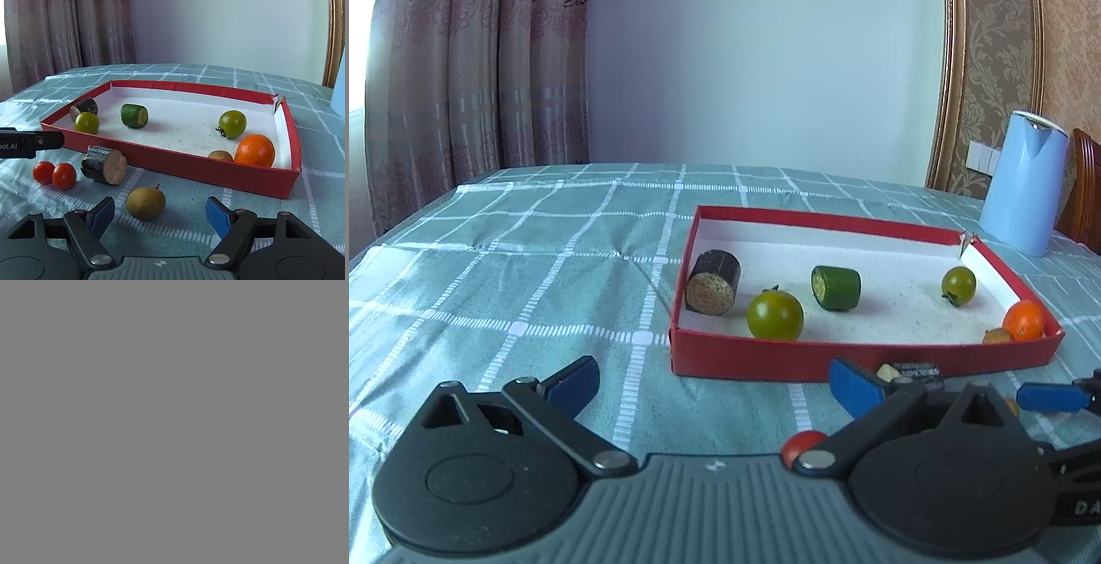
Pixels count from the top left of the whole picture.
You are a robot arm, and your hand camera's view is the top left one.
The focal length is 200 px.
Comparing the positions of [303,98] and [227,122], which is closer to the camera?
[227,122]

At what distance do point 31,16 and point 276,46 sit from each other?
1.267 m

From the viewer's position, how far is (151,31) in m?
1.205

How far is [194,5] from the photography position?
3.221 ft

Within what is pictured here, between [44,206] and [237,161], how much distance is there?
185 mm

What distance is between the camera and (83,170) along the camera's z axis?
178 millimetres

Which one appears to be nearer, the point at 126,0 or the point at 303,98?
the point at 303,98

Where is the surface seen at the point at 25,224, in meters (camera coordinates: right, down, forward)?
(-0.065, 0.037, 0.066)

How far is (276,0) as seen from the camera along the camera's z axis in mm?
737

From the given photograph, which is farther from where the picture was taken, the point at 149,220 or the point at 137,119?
the point at 137,119

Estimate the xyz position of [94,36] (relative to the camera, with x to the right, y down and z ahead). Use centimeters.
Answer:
(-43.5, -60.2, 98.6)

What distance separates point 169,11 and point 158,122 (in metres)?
1.101

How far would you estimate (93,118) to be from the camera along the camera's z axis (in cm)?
24.9

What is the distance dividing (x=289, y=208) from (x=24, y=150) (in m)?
0.236

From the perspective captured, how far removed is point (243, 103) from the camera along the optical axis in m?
0.313

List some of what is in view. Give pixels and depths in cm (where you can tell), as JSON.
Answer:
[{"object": "orange", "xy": [255, 151], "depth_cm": 16.4}, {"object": "brownish-yellow round fruit", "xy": [145, 202], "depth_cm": 14.3}, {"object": "red tray", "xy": [216, 174], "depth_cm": 17.1}, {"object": "small brown fruit", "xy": [220, 155]}]

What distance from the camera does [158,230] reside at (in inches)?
5.62

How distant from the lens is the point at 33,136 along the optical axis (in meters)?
0.140
